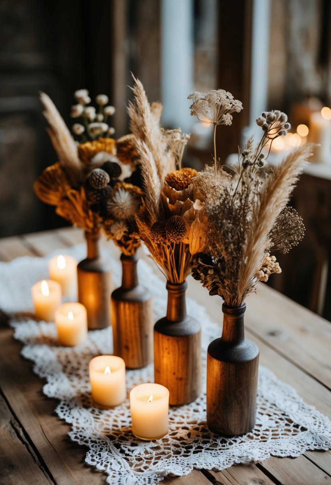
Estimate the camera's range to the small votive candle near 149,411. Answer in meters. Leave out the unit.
1.177
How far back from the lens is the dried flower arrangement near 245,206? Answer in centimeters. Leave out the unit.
107.6
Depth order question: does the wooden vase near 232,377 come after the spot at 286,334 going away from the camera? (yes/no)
No.
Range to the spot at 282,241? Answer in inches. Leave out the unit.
43.9
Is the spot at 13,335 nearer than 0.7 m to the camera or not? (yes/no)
No.
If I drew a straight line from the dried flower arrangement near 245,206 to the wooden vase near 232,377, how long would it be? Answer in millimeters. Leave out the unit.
254
